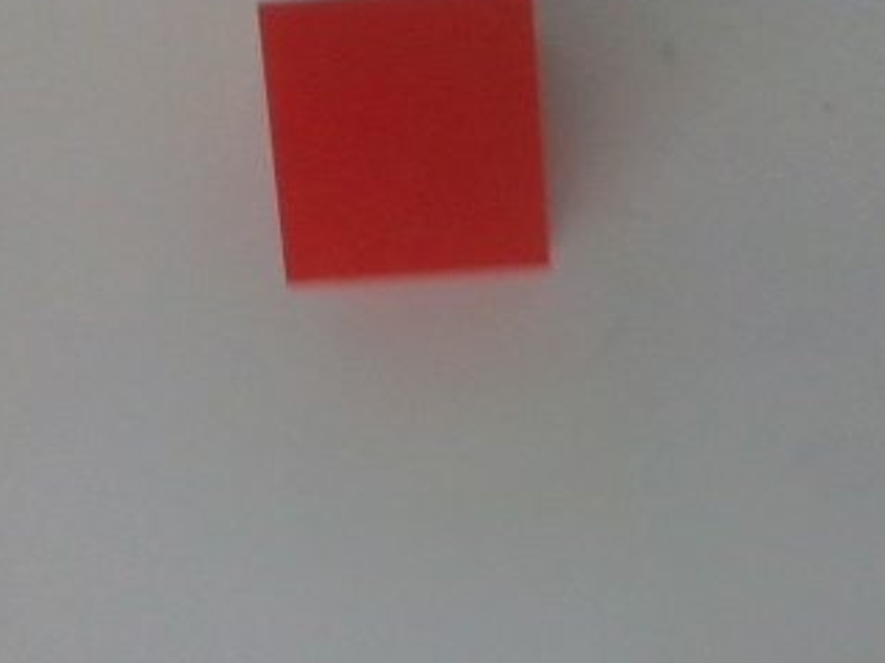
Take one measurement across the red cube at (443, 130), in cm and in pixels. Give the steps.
Real size ~ 4.7 cm
Opposite edges: (273, 143), (541, 124)
Size in pixels = sqrt((541 - 273)**2 + (143 - 124)**2) = 269 px
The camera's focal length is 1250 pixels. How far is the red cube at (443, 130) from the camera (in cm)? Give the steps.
Depth = focal length * real size / size in pixels = 1250 * 4.7 / 269 = 21.8 cm
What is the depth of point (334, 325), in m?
0.277
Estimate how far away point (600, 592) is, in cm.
28.3
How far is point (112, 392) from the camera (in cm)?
28.0
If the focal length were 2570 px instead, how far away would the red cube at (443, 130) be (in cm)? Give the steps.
Depth = focal length * real size / size in pixels = 2570 * 4.7 / 269 = 44.9 cm
